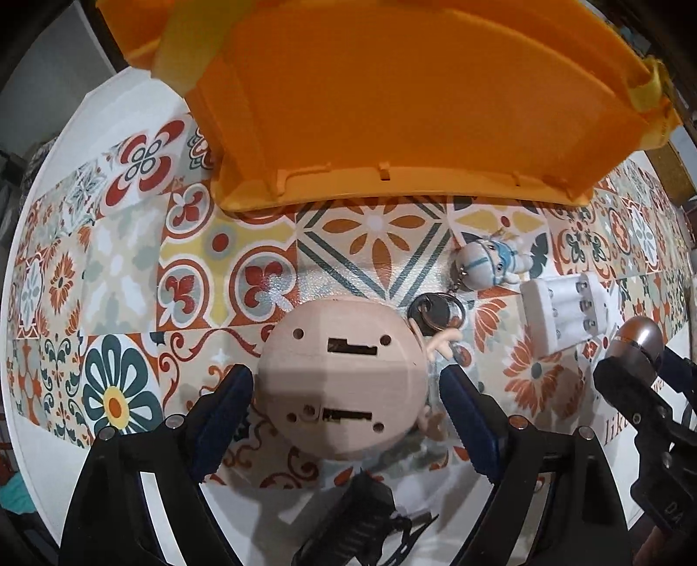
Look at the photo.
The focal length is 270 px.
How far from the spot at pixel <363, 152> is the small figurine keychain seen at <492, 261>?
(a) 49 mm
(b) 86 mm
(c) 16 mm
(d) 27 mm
(b)
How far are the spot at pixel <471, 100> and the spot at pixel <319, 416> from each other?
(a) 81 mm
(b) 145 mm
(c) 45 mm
(b)
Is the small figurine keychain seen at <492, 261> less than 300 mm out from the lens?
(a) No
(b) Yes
(b)
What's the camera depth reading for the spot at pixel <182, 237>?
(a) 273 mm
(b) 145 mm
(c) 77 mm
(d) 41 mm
(b)
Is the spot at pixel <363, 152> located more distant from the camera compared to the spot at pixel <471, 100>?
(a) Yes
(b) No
(a)
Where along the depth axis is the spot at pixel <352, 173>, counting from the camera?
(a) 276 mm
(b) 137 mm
(b)
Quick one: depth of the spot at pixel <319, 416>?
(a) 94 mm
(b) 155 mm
(a)
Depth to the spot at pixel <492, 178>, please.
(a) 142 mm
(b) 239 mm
(a)
